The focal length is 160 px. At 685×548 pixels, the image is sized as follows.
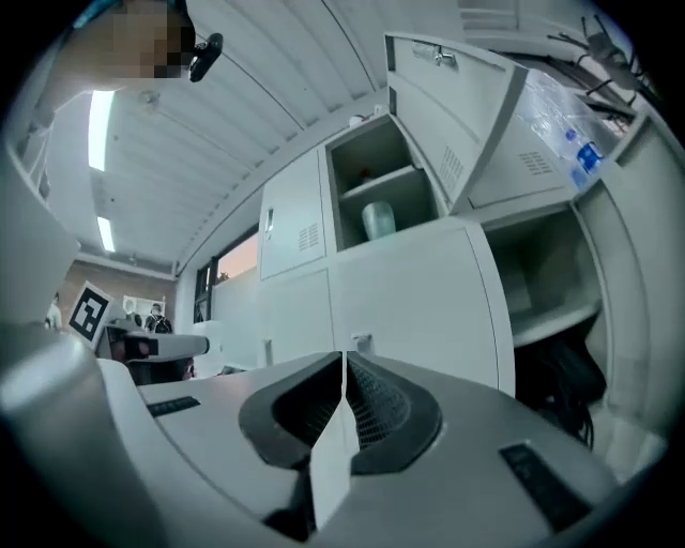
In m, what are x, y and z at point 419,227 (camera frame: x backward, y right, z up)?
(-0.285, 0.144, 0.088)

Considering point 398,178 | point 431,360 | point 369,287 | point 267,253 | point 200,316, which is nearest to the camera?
point 431,360

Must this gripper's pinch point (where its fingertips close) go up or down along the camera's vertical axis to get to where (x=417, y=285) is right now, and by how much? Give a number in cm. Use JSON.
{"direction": "up", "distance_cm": 3.3}

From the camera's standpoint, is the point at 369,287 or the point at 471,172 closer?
the point at 471,172

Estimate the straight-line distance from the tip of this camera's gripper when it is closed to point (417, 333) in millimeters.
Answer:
198

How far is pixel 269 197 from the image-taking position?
0.579 m

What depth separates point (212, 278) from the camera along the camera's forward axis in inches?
94.81

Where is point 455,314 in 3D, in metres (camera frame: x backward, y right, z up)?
(-0.226, 0.180, -0.065)

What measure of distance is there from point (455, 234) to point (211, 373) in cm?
169.6

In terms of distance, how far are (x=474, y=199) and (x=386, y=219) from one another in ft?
0.613

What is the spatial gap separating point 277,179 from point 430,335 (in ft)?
2.367

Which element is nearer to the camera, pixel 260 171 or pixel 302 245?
pixel 302 245

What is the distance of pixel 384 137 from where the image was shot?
0.463 m

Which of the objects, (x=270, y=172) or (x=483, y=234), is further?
(x=270, y=172)

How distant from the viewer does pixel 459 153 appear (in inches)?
7.33

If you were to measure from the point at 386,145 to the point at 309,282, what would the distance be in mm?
560

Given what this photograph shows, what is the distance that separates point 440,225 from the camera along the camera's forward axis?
26.6cm

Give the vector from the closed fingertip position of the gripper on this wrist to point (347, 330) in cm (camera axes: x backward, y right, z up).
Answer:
(-20.3, 1.6, -5.9)

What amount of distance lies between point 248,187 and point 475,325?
6.985ft

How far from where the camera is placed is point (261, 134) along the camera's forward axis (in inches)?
45.15

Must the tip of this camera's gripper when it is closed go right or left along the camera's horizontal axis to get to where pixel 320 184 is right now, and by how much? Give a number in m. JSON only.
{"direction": "left", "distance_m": 0.060}

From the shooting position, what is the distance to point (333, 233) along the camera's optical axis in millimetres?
383

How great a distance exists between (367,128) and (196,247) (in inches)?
127.99

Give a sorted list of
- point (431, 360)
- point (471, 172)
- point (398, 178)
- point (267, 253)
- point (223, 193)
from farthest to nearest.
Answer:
point (223, 193)
point (267, 253)
point (398, 178)
point (431, 360)
point (471, 172)

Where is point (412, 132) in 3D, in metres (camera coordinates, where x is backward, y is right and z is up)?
(-0.319, 0.179, 0.364)

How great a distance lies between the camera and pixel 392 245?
304mm

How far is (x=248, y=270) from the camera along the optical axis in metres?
1.816
